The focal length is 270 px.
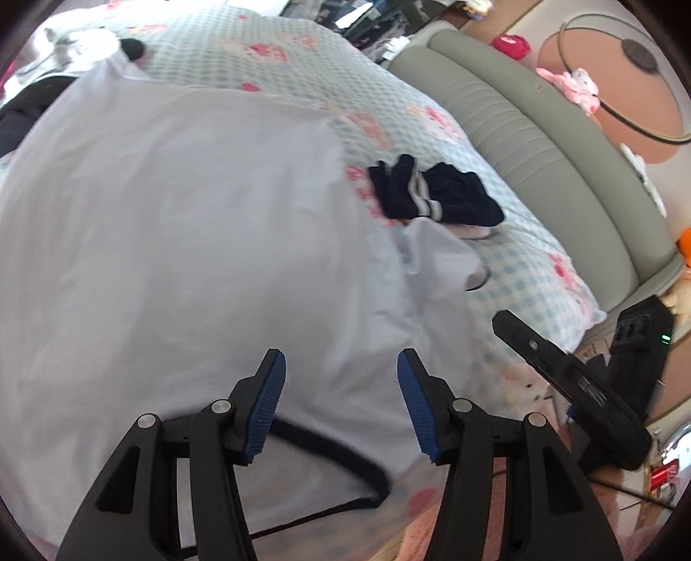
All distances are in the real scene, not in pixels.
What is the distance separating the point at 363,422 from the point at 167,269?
0.147 m

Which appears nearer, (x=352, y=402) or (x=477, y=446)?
(x=477, y=446)

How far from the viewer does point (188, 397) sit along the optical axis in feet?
0.342

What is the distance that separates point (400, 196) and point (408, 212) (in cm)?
2.2

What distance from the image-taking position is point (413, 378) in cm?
9.7

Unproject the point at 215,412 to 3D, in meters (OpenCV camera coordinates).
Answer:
(-0.039, 0.040, 0.071)

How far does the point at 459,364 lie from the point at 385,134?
1.579 feet

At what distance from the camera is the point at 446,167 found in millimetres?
370

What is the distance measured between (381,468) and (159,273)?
0.578 ft

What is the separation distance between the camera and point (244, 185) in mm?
197

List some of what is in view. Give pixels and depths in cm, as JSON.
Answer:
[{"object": "white T-shirt", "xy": [182, 225], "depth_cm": 15.1}, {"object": "grey padded headboard", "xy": [540, 143], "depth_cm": 58.3}, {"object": "checked blue bedspread", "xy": [527, 276], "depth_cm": 32.9}, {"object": "dark neckband", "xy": [341, 453], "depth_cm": 13.4}]

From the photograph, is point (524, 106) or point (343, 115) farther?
point (524, 106)

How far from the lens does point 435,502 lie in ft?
0.496

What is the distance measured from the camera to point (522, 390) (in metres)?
0.249

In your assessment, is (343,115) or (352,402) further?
(343,115)

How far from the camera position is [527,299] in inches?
12.30

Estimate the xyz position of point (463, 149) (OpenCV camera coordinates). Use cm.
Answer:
(32.9, -36.3, 58.5)

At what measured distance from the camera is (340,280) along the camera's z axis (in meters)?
0.191
